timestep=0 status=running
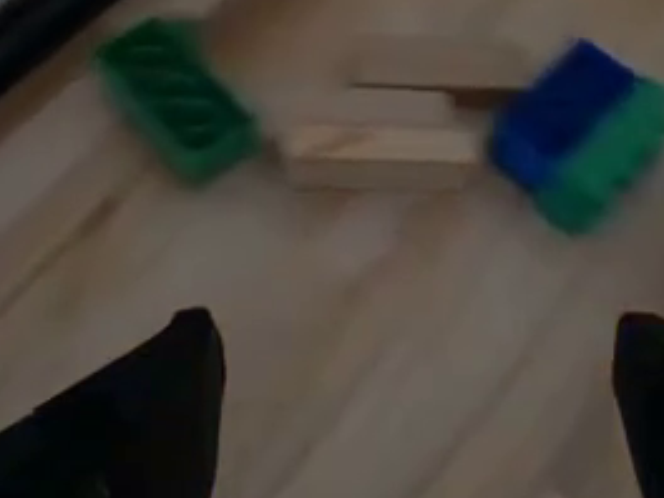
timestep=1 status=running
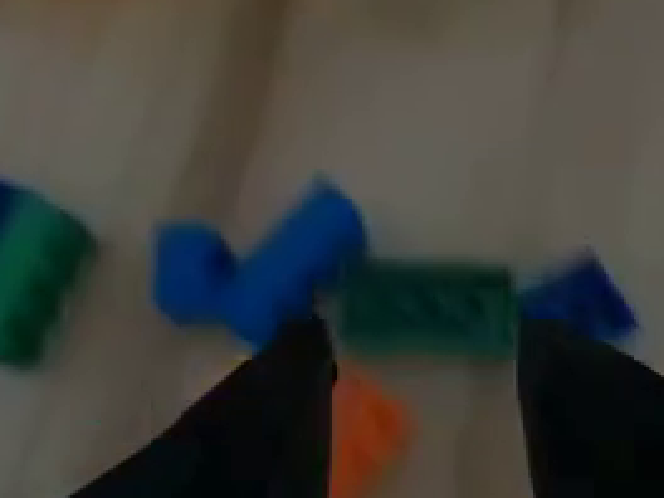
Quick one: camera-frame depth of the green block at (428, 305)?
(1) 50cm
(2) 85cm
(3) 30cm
3
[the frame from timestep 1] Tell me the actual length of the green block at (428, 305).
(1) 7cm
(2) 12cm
1
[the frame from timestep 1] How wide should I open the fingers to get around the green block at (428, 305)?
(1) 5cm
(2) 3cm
2
